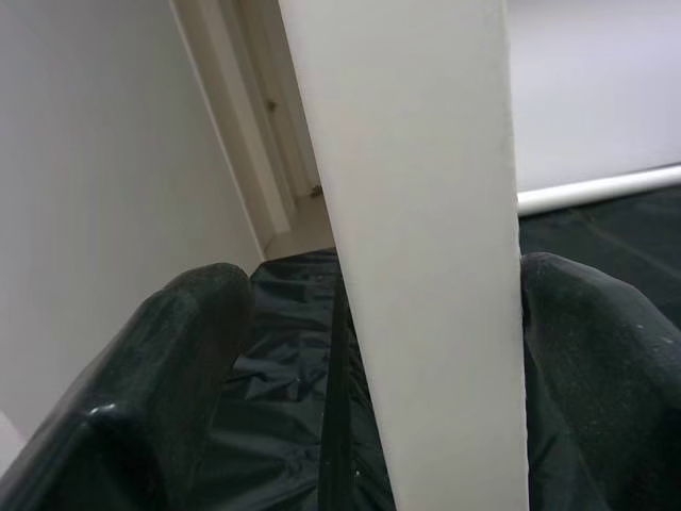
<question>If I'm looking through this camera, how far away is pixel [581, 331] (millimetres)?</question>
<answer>Approximately 71 mm</answer>
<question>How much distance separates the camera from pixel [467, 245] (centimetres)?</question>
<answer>Approximately 8.5 cm</answer>
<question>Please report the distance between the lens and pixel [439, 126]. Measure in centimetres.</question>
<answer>Approximately 7.8 cm</answer>
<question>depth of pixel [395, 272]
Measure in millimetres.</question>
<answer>Approximately 88 mm</answer>
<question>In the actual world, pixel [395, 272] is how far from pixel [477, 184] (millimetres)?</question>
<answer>Approximately 23 mm</answer>
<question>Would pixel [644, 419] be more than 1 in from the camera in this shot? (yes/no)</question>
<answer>Yes</answer>
